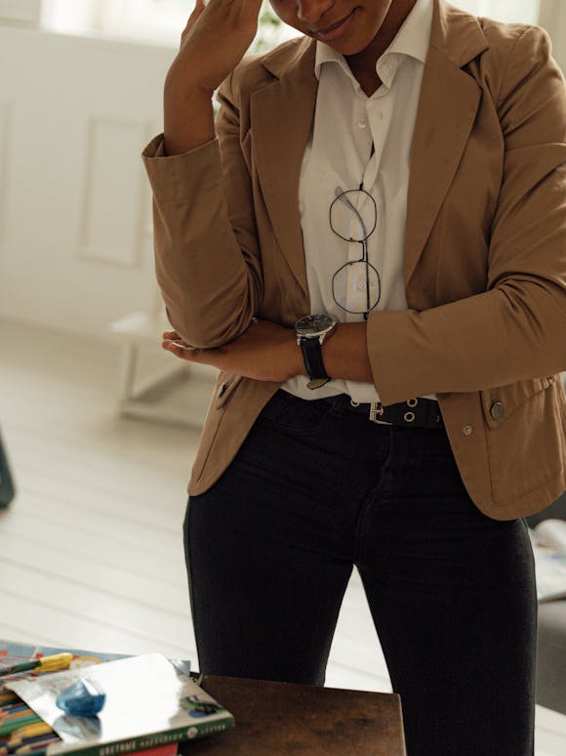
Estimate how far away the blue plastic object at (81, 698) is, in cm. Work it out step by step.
Opposite edges: (56, 698), (105, 698)
Actual size ≈ 4.6 cm
Apparent size = 105 - 56 = 49 px
Focal length ≈ 1100 px
Distance from the camera = focal length × actual size / apparent size = 1100 × 4.6 / 49 = 103.3 cm
